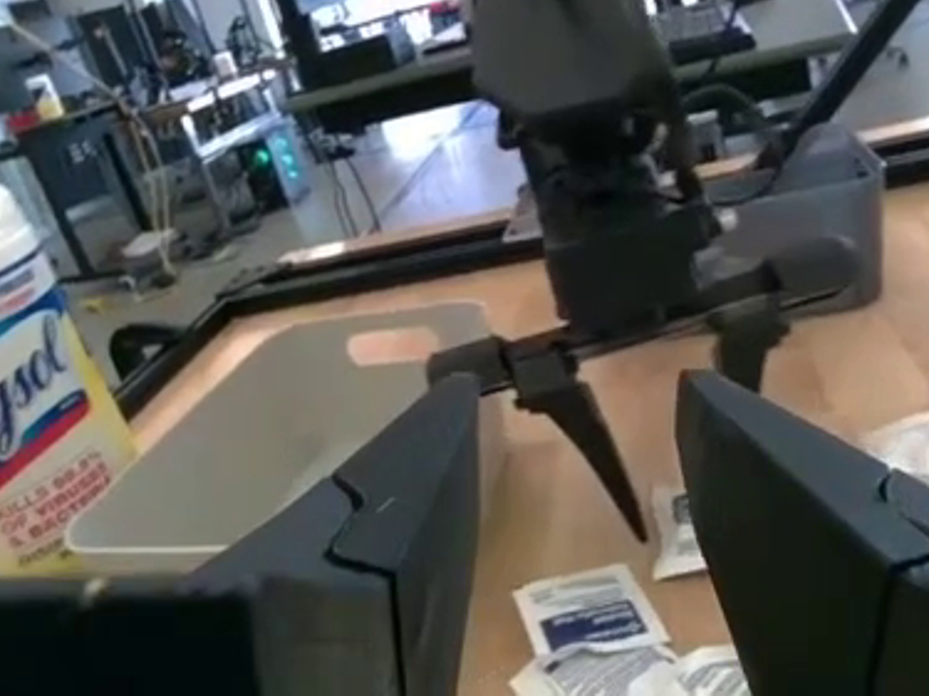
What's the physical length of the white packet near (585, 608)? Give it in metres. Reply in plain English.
Maybe 0.048 meters.
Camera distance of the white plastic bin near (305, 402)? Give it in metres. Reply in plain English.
0.465 meters or so.
